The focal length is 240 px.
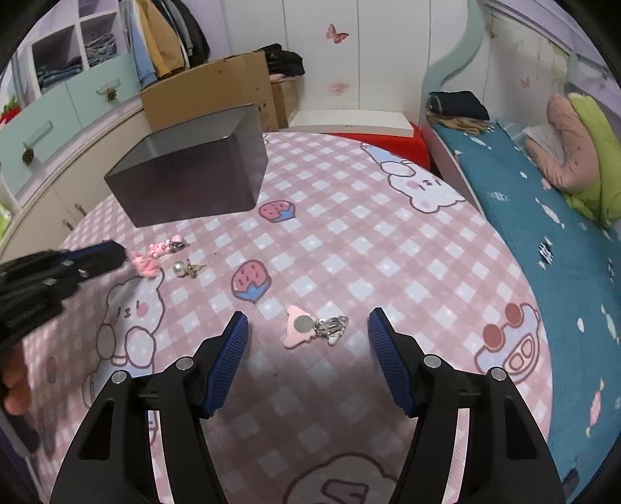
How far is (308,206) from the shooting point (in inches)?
7.53

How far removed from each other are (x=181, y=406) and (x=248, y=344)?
72 mm

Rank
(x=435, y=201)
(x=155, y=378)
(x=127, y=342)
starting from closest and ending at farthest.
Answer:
(x=155, y=378) < (x=127, y=342) < (x=435, y=201)

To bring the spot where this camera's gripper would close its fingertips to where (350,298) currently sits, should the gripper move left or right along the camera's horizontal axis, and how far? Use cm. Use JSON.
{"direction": "right", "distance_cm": 2.4}

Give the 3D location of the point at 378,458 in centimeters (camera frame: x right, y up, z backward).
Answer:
(3.4, -9.4, -7.9)

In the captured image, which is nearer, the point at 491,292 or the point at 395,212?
the point at 491,292

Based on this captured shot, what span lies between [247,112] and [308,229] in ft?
0.392

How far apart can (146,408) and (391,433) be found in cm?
10.5

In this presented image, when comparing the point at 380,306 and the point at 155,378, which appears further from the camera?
the point at 380,306

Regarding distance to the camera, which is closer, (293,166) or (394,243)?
(394,243)

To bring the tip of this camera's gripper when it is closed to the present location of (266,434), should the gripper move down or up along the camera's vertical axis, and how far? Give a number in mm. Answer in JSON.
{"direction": "down", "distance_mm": 50}

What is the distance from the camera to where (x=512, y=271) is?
0.128 m

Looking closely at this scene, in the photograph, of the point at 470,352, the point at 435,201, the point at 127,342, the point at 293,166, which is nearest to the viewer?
the point at 470,352

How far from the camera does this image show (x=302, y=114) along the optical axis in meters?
1.239

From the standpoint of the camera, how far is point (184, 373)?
2.64 inches

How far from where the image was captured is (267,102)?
85.7 centimetres

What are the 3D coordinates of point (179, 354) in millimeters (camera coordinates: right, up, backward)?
(-77, -58, -123)

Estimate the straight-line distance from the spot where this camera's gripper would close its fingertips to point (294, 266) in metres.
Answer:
0.041

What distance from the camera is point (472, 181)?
0.674 m

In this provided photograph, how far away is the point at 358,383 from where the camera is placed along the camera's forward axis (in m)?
0.106

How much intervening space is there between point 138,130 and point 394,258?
3.470ft

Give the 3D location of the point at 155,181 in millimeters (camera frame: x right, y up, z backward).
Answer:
(-127, 65, -166)

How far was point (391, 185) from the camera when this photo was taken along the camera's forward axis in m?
0.199

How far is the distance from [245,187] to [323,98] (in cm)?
139.0

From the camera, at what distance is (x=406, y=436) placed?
84 millimetres

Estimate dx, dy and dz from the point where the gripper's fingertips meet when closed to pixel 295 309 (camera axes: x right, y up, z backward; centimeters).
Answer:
(-0.7, 0.7, -0.7)

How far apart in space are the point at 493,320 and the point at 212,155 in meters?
0.220
